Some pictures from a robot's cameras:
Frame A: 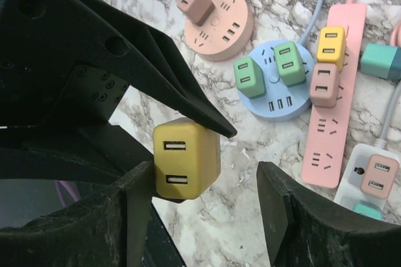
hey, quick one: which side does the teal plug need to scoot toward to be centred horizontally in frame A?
left
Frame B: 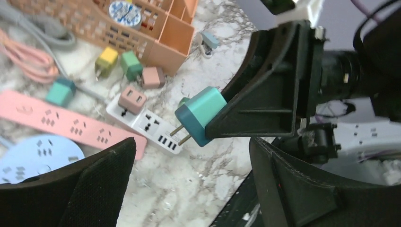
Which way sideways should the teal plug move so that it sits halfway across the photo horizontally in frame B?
right
